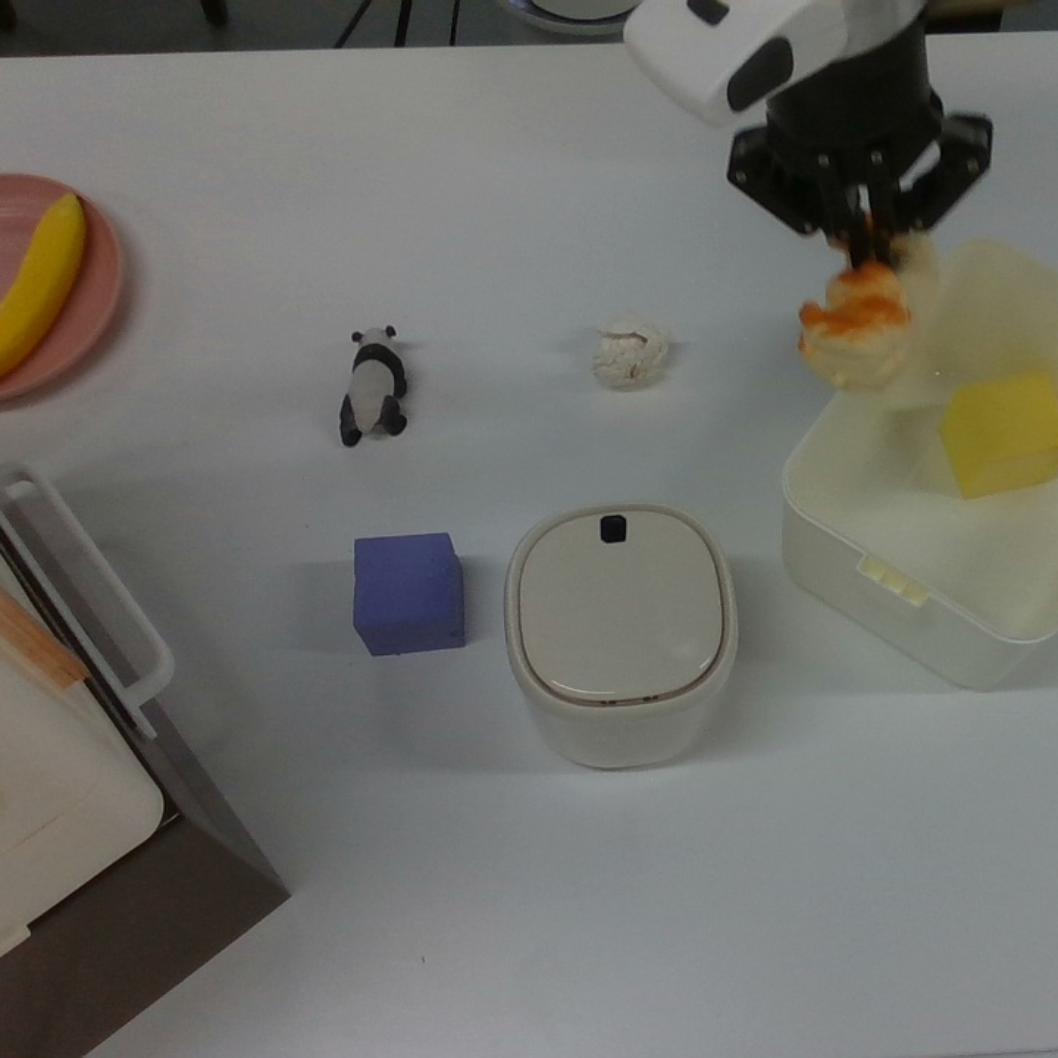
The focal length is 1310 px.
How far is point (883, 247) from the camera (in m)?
0.683
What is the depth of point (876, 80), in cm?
55.8
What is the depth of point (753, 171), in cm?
64.7
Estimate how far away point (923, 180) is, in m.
0.660
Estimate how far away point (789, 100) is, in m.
0.574
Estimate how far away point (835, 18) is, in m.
0.515
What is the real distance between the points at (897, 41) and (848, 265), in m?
0.168
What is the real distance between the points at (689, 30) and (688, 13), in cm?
0.8
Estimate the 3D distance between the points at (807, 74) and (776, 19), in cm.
5.0
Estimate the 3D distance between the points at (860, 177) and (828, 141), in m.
0.058
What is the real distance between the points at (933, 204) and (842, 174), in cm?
4.8
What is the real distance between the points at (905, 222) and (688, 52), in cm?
18.8
